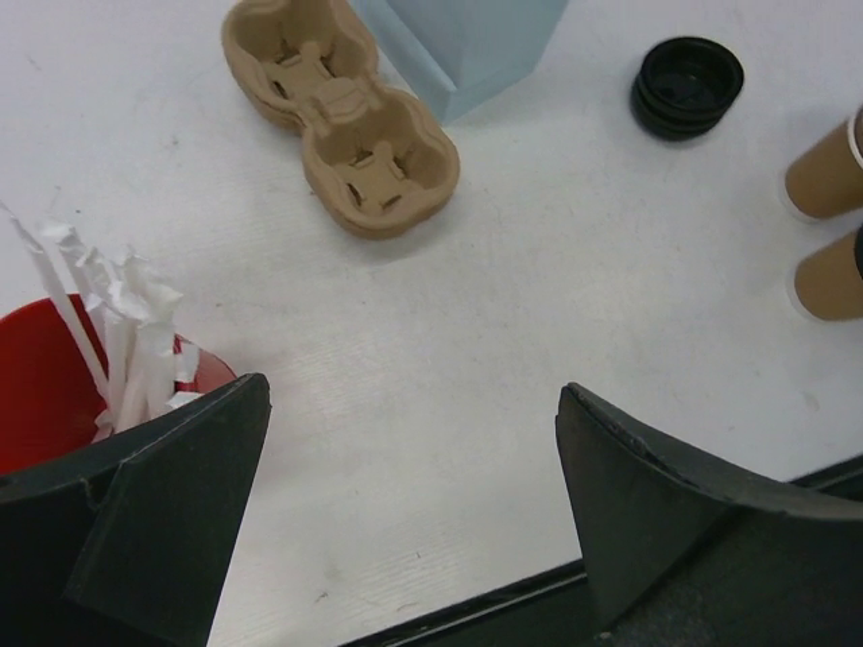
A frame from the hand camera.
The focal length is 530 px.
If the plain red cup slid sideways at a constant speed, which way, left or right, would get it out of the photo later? right
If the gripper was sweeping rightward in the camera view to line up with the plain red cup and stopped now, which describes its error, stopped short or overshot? overshot
